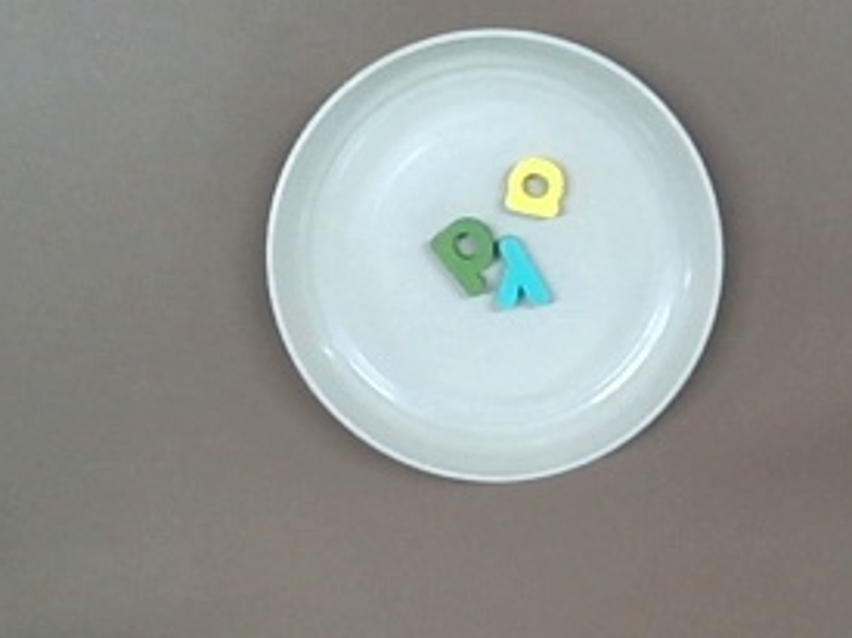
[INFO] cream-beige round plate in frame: yes
